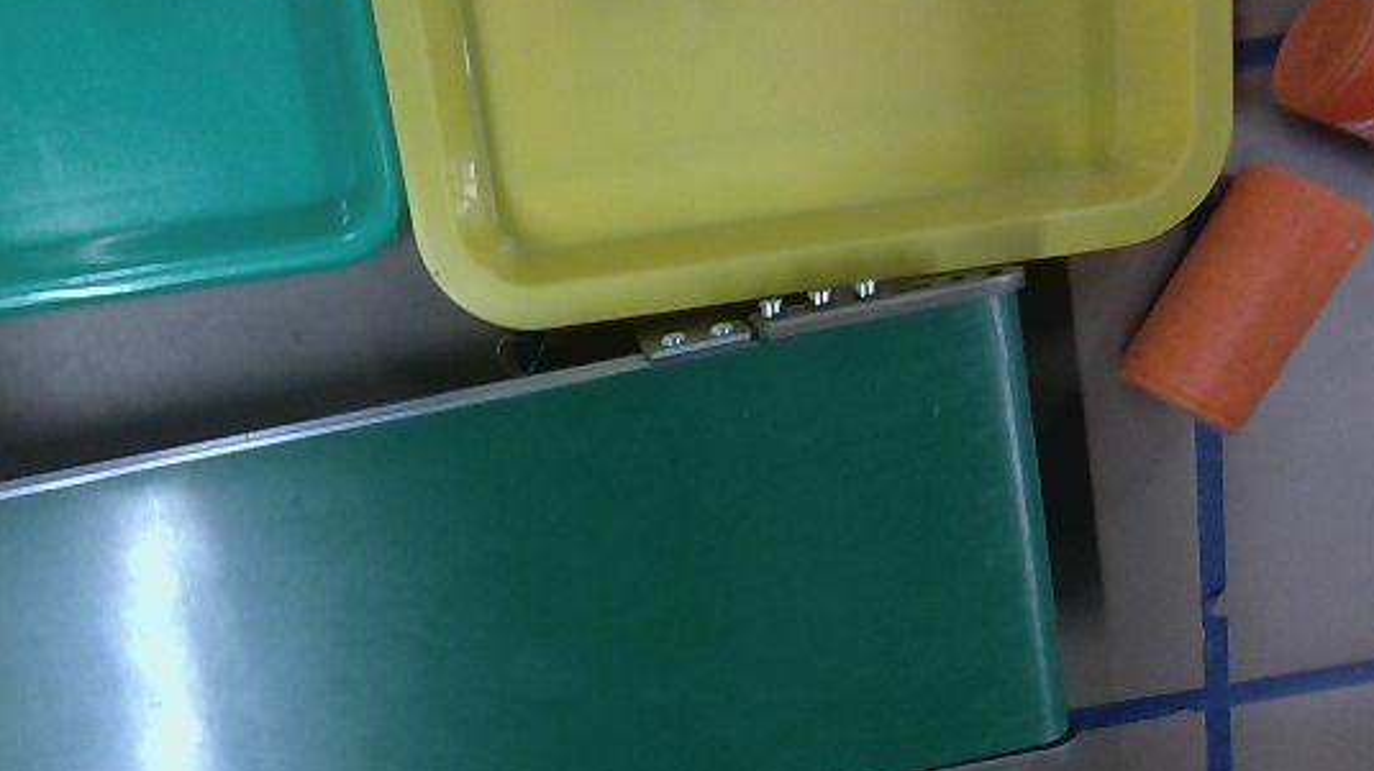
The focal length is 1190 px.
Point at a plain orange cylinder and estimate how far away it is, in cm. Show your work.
Location: (1282, 239)
Opposite edges: (1176, 403), (1317, 186)
Apparent size = sqrt((1317 - 1176)^2 + (403 - 186)^2) = 259 px
True size ≈ 8.2 cm
Depth = focal length * true size / apparent size = 1190 * 8.2 / 259 = 37.7 cm
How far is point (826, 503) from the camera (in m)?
0.368
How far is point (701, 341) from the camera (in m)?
0.359
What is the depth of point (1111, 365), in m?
0.433
